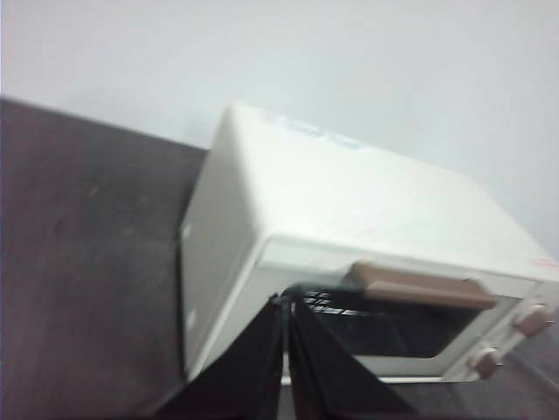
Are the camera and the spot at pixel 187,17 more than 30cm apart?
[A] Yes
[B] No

A

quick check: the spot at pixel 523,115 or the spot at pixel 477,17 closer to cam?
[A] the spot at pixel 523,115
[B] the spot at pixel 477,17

B

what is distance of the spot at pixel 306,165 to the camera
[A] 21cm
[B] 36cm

B

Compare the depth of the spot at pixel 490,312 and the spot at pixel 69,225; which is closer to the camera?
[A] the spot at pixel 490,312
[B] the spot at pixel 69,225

A

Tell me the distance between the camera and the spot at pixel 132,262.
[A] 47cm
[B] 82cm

A

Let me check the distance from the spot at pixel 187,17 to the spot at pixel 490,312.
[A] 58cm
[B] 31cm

A

